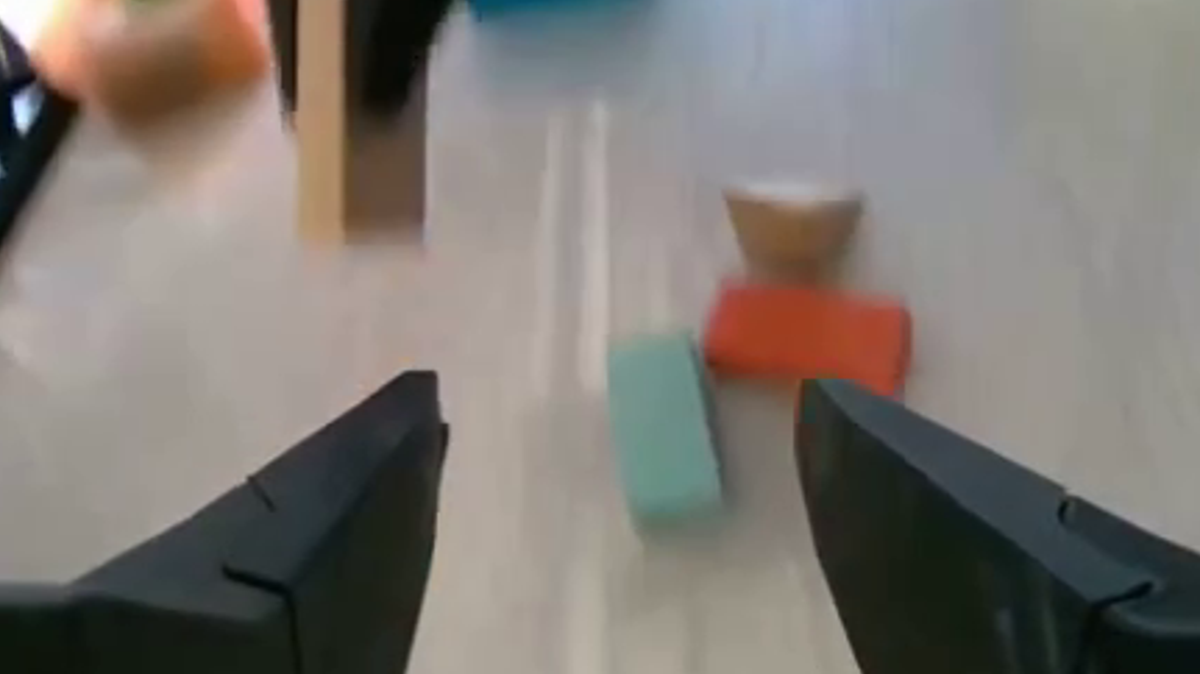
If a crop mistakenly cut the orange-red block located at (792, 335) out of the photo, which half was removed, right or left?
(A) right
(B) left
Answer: (A) right
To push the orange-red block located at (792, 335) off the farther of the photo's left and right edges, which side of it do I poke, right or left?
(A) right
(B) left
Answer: (A) right
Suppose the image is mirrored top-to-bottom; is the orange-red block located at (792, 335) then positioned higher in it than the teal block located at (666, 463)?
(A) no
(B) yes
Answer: (A) no
